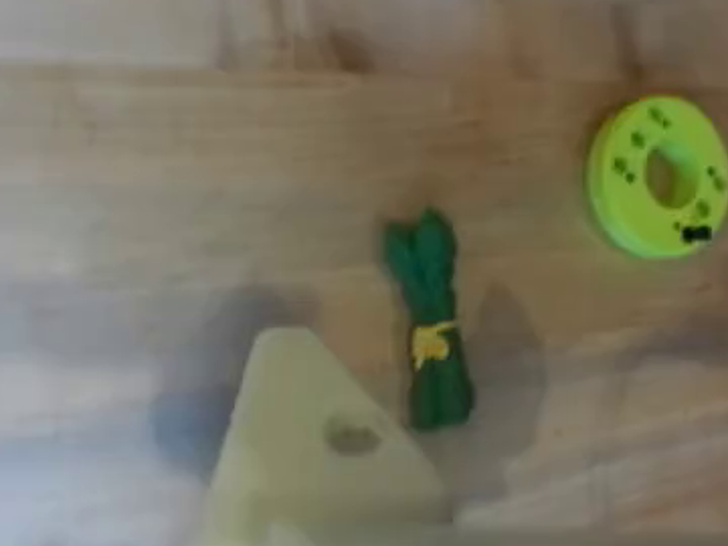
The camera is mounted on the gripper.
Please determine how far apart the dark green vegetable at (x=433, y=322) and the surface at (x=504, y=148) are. Around 0.115 meters.
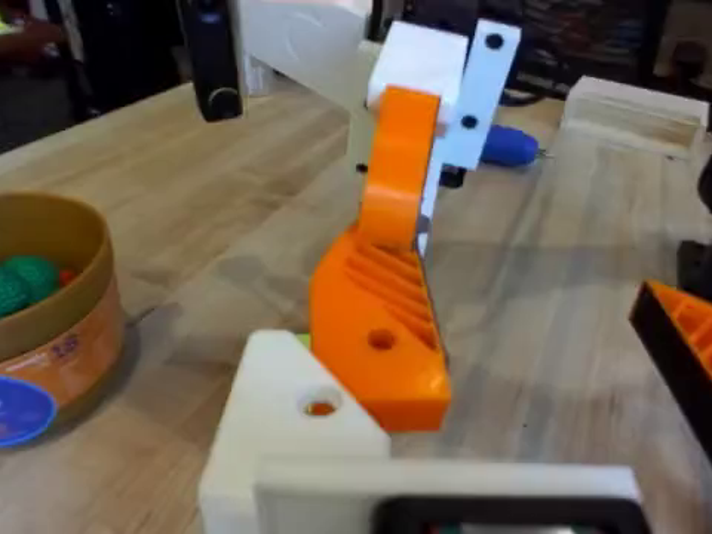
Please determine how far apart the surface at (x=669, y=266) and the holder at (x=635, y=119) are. Around 0.331 meters.
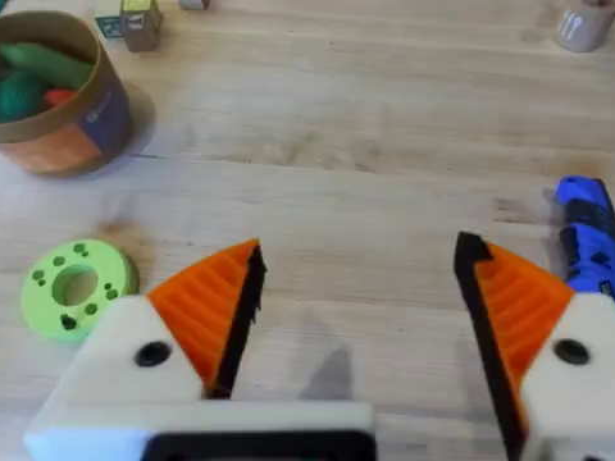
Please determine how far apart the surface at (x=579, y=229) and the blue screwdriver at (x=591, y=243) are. Around 0.017 meters.
